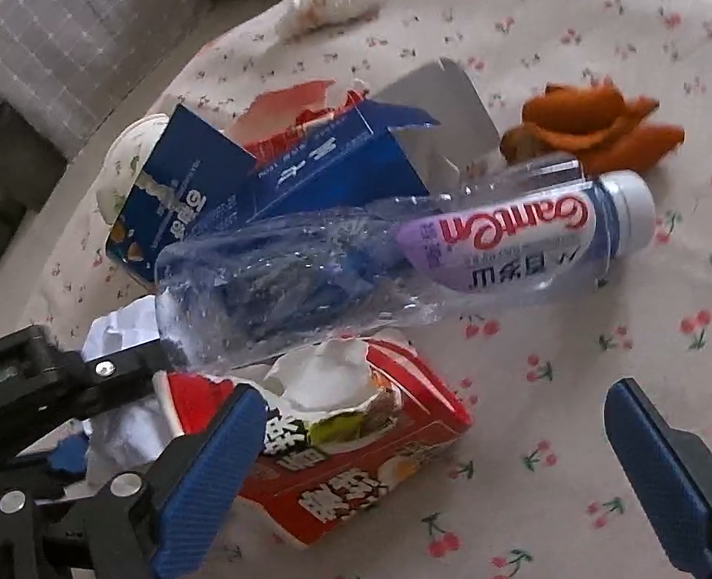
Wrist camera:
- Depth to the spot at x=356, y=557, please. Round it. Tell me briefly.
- Depth: 16 centimetres.
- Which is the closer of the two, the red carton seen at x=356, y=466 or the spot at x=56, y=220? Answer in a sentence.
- I'd say the red carton seen at x=356, y=466.
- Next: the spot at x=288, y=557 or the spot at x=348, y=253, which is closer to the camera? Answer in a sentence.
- The spot at x=348, y=253 is closer.
